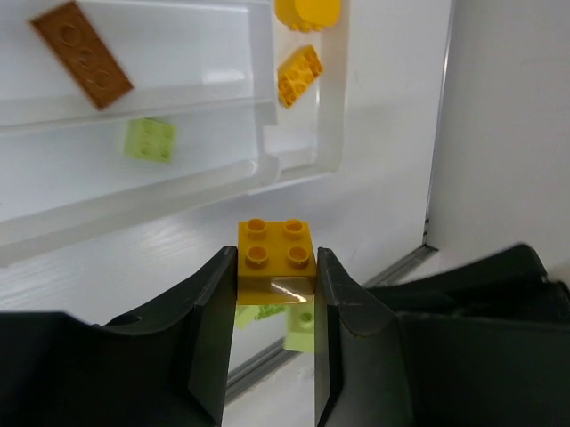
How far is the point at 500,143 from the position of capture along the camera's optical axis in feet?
2.015

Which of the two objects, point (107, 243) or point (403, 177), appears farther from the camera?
point (403, 177)

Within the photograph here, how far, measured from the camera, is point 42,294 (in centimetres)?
27.3

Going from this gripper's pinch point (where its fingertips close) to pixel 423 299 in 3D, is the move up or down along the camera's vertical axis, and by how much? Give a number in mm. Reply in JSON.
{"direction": "down", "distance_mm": 32}

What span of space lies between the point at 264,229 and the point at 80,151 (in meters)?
0.192

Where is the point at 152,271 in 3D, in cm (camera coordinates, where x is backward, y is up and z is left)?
(-33.2, -5.2, 12.6)

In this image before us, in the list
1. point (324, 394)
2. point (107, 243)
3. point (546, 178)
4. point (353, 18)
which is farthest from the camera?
point (546, 178)

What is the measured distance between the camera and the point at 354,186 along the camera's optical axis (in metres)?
0.509

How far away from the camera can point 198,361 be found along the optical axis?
0.276ft

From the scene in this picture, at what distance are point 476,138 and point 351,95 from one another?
0.332m

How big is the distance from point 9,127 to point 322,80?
29.8 cm

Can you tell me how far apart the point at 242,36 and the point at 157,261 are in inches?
8.86

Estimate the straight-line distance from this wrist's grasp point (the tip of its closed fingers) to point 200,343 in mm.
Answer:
67

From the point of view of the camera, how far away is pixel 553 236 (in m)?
0.598

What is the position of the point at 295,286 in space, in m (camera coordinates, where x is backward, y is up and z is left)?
(-0.135, -0.027, -0.004)

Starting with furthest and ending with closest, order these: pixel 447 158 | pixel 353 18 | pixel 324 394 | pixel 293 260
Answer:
pixel 447 158, pixel 353 18, pixel 293 260, pixel 324 394

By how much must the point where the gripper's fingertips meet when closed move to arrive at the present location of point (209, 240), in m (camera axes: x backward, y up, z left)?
(-0.216, -0.008, 0.073)

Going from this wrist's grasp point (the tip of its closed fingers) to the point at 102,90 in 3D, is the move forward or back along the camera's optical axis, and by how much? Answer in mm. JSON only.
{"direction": "forward", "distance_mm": 98}

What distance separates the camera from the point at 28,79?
8.98 inches

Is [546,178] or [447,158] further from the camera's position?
[447,158]

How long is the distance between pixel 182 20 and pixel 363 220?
378mm

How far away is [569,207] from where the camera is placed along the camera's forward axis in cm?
56.9

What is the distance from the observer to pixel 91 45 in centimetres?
23.8

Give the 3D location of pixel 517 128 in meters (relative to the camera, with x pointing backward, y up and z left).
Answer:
(-0.588, 0.150, -0.395)

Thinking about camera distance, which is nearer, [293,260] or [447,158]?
[293,260]

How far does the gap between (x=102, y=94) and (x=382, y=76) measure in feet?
1.203

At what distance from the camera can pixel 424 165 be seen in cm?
63.3
